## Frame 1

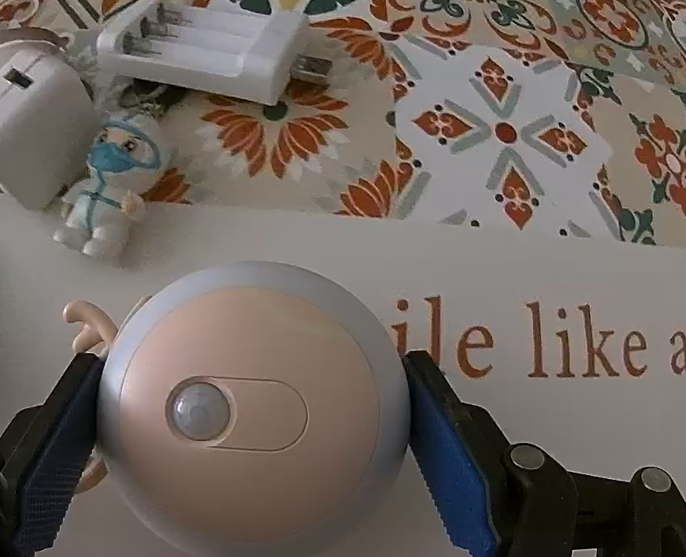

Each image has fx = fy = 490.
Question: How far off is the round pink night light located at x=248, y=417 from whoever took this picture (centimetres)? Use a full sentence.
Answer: Looking through the camera, the round pink night light located at x=248, y=417 is about 9 centimetres away.

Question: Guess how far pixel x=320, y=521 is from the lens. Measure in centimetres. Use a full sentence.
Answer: The depth of pixel x=320, y=521 is 9 centimetres.

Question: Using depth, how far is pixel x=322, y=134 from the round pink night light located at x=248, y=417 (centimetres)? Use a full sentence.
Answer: In the real scene, pixel x=322, y=134 and the round pink night light located at x=248, y=417 are separated by 11 centimetres, point to point.

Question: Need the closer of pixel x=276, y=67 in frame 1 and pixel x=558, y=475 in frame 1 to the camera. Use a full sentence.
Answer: Between pixel x=276, y=67 in frame 1 and pixel x=558, y=475 in frame 1, the lens is nearest to pixel x=558, y=475 in frame 1.

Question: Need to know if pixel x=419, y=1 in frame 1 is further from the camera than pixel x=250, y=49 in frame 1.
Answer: yes

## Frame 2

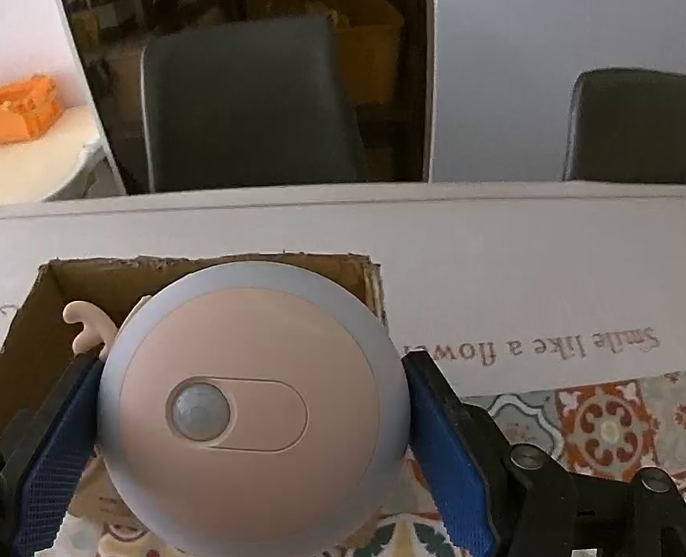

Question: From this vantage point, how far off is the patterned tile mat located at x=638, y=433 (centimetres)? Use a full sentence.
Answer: From where the picture was taken, the patterned tile mat located at x=638, y=433 is about 36 centimetres away.

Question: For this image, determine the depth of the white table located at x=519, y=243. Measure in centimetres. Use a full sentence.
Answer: Along the camera's viewing axis, the white table located at x=519, y=243 is 52 centimetres out.

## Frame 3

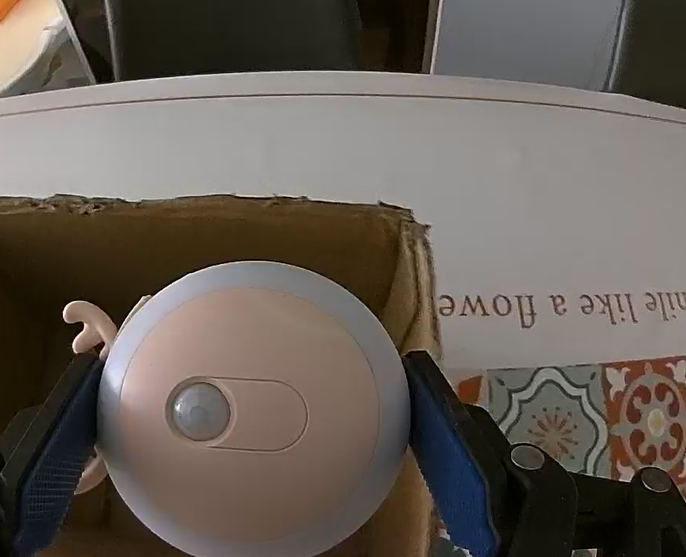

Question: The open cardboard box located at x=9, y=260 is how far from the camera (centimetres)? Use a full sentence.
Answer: In this image, the depth of the open cardboard box located at x=9, y=260 is roughly 21 centimetres.

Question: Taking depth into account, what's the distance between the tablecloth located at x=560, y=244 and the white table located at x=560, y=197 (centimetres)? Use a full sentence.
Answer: A string stretched from the tablecloth located at x=560, y=244 to the white table located at x=560, y=197 would measure 5 centimetres.

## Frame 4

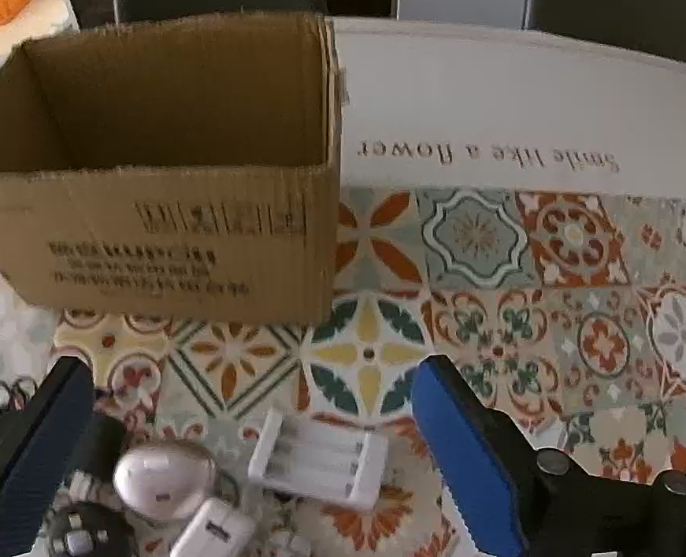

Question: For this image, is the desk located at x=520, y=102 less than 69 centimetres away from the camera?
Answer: yes

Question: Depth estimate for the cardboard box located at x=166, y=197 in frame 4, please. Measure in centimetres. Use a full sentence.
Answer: Seen from the camera, the cardboard box located at x=166, y=197 in frame 4 lies at a depth of 21 centimetres.

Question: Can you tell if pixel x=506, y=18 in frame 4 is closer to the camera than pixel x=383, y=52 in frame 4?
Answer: no

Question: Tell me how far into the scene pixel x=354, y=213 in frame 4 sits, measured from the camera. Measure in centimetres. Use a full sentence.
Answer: The depth of pixel x=354, y=213 in frame 4 is 39 centimetres.

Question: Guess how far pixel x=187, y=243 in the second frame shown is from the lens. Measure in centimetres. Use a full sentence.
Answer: From the lens, pixel x=187, y=243 in the second frame shown is about 54 centimetres away.

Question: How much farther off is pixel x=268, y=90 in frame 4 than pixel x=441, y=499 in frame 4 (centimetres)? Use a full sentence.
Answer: The depth gap between pixel x=441, y=499 in frame 4 and the farther pixel x=268, y=90 in frame 4 is 5 centimetres.

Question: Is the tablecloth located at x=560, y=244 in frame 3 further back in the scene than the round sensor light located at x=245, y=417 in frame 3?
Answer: yes

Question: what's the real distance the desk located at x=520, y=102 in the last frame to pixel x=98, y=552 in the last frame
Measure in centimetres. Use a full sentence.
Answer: The straight-line distance between the desk located at x=520, y=102 in the last frame and pixel x=98, y=552 in the last frame is 54 centimetres.

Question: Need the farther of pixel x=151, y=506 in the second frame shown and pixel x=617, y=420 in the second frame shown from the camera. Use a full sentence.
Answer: Of pixel x=151, y=506 in the second frame shown and pixel x=617, y=420 in the second frame shown, the one farther from the camera is pixel x=617, y=420 in the second frame shown.

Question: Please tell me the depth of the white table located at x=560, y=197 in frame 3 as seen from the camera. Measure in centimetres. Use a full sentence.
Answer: Relative to the camera, the white table located at x=560, y=197 in frame 3 sits at a depth of 39 centimetres.

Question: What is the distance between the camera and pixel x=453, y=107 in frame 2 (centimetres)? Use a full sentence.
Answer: Pixel x=453, y=107 in frame 2 has a depth from the camera of 98 centimetres.

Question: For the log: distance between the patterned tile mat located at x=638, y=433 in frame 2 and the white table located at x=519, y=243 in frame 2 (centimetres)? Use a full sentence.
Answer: The Euclidean distance from the patterned tile mat located at x=638, y=433 in frame 2 to the white table located at x=519, y=243 in frame 2 measures 25 centimetres.

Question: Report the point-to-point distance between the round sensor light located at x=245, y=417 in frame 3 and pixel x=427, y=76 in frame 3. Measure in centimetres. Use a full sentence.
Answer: A straight line from the round sensor light located at x=245, y=417 in frame 3 to pixel x=427, y=76 in frame 3 would be 44 centimetres long.

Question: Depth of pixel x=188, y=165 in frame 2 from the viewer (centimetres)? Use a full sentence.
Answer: Pixel x=188, y=165 in frame 2 sits 87 centimetres from the camera.

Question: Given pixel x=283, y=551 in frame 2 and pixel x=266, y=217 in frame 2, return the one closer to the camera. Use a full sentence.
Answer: Pixel x=283, y=551 in frame 2 and pixel x=266, y=217 in frame 2 differ in depth, and the closer of them is pixel x=283, y=551 in frame 2.

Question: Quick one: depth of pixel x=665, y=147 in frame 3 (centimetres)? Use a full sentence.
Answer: The estimated depth of pixel x=665, y=147 in frame 3 from the camera is 43 centimetres.

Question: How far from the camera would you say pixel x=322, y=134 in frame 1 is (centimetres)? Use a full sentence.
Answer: The z-distance from the camera to pixel x=322, y=134 in frame 1 is 17 centimetres.

